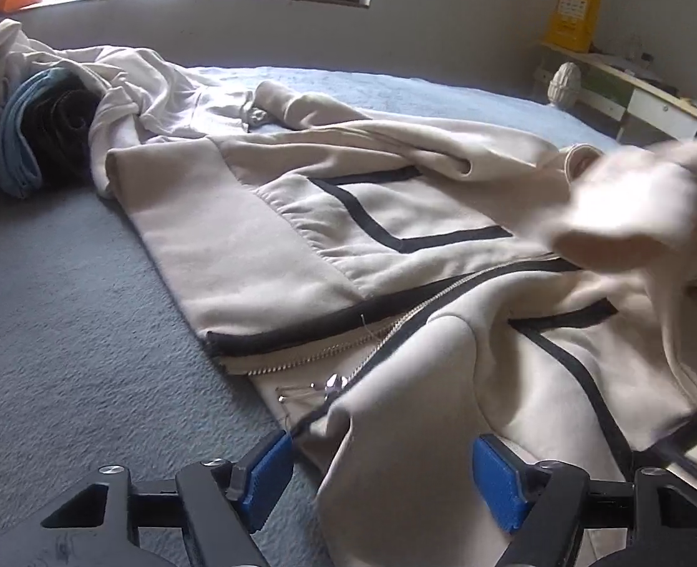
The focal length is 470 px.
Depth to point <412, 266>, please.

Its depth is about 275 millimeters.

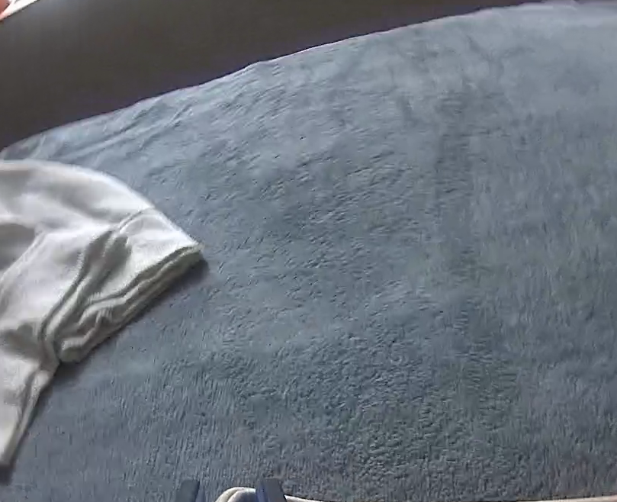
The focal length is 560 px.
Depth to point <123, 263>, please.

Its depth is about 317 millimeters.

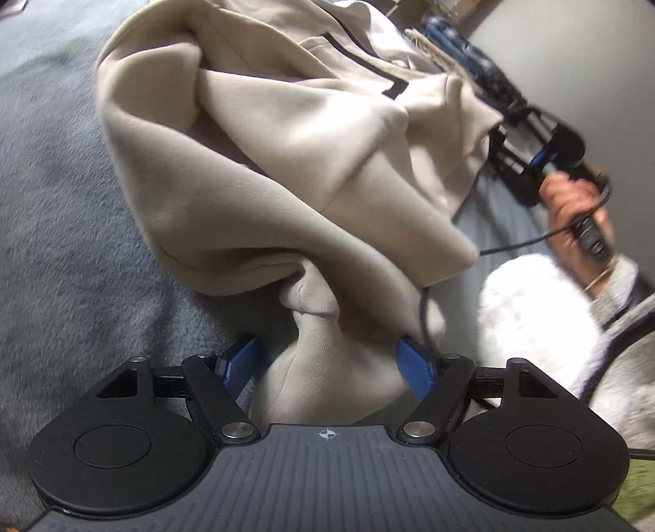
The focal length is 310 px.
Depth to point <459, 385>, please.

Its depth is about 80 millimeters.

